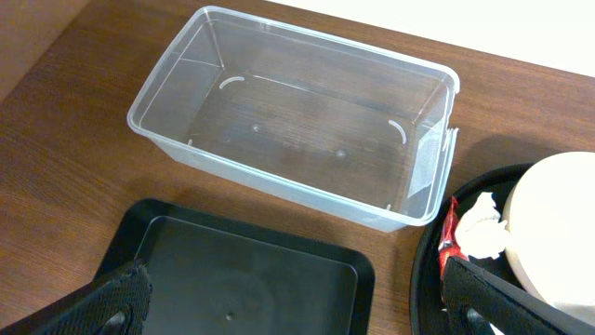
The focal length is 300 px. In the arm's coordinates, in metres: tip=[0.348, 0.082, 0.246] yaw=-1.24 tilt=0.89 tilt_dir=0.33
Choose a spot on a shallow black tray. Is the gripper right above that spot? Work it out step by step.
Shallow black tray: at (498, 180)
Where the gripper would land: (297, 298)
Offset right in the image ≈ 0.244 m
Offset up in the image ≈ 0.131 m
Image right, in the arm's axes = (cos(yaw), sin(yaw)) = (cos(-1.24), sin(-1.24)) = (0.325, -0.946)
Image up, in the arm's axes = (-sin(yaw), cos(yaw)) = (0.946, 0.325)
Move = offset right × image right + offset up × image up = 0.244 × (0.325, -0.946) + 0.131 × (0.946, 0.325) = (0.203, -0.188) m
Target = tip + move = (0.348, 0.082) + (0.203, -0.188) = (0.551, -0.106) m
Distance to move = √(0.203² + (-0.188)²) = 0.277 m
Lined up (within 0.02 m)? 0.277 ≥ 0.02, so no
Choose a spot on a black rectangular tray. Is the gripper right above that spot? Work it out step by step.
Black rectangular tray: at (248, 279)
Where the gripper would land: (297, 298)
Offset right in the image ≈ -0.054 m
Offset up in the image ≈ 0.019 m
Image right, in the arm's axes = (cos(yaw), sin(yaw)) = (cos(-1.24), sin(-1.24)) = (0.325, -0.946)
Image up, in the arm's axes = (-sin(yaw), cos(yaw)) = (0.946, 0.325)
Move = offset right × image right + offset up × image up = -0.054 × (0.325, -0.946) + 0.019 × (0.946, 0.325) = (0.000, 0.057) m
Target = tip + move = (0.348, 0.082) + (0.000, 0.057) = (0.348, 0.139) m
Distance to move = √(0.000² + 0.057²) = 0.057 m
Lined up (within 0.02 m)? 0.057 ≥ 0.02, so no
